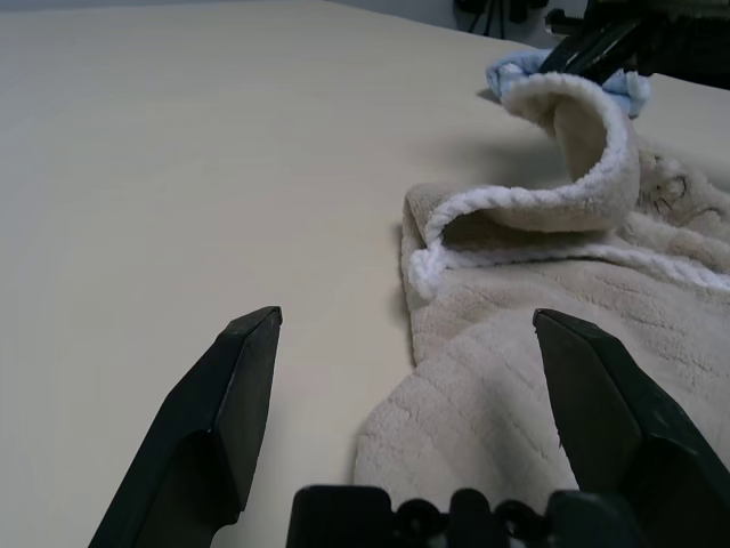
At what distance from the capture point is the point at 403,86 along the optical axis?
1.670ft

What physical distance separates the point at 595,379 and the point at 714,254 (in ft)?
0.642

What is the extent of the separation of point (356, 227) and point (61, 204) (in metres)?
0.174

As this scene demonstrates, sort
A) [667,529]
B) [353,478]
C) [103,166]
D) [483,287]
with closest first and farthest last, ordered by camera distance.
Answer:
[667,529] → [353,478] → [483,287] → [103,166]

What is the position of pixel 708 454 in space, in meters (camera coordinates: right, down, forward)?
(0.053, 0.026, 0.069)

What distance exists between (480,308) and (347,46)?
588 millimetres

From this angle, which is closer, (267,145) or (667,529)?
(667,529)

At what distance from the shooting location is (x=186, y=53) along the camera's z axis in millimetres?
552

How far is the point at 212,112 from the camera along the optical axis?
0.397 m

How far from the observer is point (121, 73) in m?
0.466

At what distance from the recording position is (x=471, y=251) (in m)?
0.226

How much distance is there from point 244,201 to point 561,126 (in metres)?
0.187

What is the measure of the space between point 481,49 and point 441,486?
75.2cm

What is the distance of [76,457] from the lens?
147mm

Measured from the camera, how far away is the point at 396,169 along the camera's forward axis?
335 mm

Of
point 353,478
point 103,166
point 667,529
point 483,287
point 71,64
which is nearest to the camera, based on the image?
point 667,529

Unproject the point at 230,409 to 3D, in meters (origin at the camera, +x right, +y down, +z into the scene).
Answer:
(-0.024, 0.023, 0.081)

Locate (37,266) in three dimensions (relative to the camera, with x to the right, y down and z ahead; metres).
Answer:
(-0.158, -0.008, 0.218)

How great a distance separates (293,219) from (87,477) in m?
0.167

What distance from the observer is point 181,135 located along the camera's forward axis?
0.354 metres

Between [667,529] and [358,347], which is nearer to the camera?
[667,529]

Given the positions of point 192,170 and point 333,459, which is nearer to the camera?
point 333,459

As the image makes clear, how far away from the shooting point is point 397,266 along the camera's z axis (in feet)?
0.777
